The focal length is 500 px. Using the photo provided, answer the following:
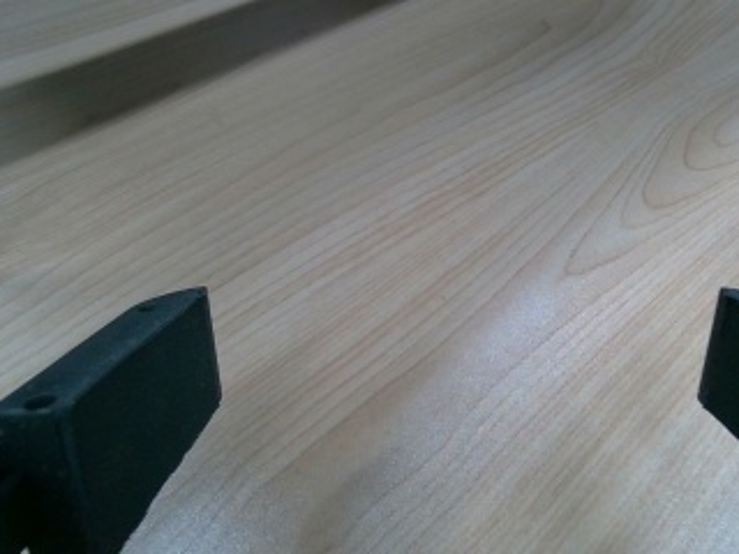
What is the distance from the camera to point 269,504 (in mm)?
122

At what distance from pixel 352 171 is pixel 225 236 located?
5.9 cm

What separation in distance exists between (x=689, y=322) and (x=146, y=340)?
14.6 centimetres

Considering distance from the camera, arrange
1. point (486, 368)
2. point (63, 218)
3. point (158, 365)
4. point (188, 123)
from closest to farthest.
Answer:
point (158, 365), point (486, 368), point (63, 218), point (188, 123)

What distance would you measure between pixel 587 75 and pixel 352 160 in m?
0.139

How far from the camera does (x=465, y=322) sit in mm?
153

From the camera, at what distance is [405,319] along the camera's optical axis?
0.156 metres

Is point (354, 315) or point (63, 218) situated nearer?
point (354, 315)

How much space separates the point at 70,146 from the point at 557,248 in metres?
0.227

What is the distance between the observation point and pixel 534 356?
14.2cm

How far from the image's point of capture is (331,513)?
0.389 feet

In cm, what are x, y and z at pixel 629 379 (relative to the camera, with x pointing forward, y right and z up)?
(13.3, 7.2, -2.8)

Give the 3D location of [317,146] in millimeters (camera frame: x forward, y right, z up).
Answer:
(228, -23, 59)

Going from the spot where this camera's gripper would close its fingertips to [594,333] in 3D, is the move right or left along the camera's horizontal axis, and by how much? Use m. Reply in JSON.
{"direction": "right", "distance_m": 0.049}

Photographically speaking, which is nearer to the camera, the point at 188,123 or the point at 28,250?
the point at 28,250

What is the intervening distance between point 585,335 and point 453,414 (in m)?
0.047

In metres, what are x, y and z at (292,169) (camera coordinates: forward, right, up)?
(0.218, -0.033, 0.046)

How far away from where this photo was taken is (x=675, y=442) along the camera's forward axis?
0.394ft

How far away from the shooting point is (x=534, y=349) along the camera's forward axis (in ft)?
0.471

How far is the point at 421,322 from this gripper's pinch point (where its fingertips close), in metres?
0.042

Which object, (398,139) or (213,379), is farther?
(398,139)

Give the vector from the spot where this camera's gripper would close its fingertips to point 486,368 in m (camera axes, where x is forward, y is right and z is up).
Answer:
(0.028, 0.015, -0.018)

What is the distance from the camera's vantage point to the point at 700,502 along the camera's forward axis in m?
0.110

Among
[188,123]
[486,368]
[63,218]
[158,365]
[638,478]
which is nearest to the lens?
[158,365]

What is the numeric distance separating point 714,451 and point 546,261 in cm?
7.4

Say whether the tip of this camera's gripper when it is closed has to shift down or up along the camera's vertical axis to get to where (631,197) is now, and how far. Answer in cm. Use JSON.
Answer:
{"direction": "up", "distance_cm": 3.8}

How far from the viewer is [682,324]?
0.144 metres
